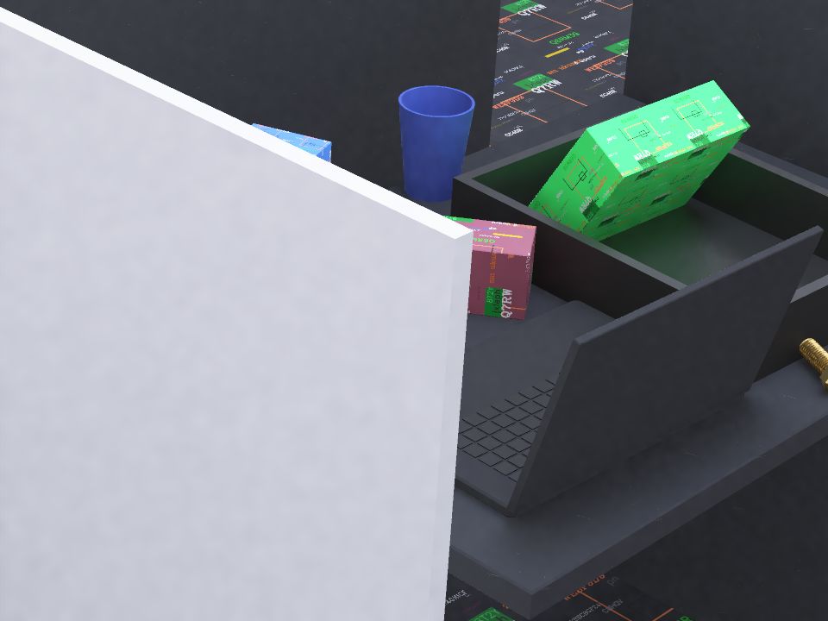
Checking: how far is the cup at (434, 139) from my camera right now?
2.60 metres
Tell me the distance between the camera and the box at (642, 162).
2.46 metres
I want to know how far point (637, 197) is from the camera.
2.53 metres
At what distance from the camera does point (598, 305) appear?
2.43 metres
distance camera the laptop at (615, 379)
2.07 metres
I'm wondering how far the box at (642, 162) is from the laptop at (615, 379).
0.45 metres
Say the depth of point (637, 301).
2.39 metres
Who's farther from the camera here, point (446, 366) or point (649, 238)?
Point (649, 238)
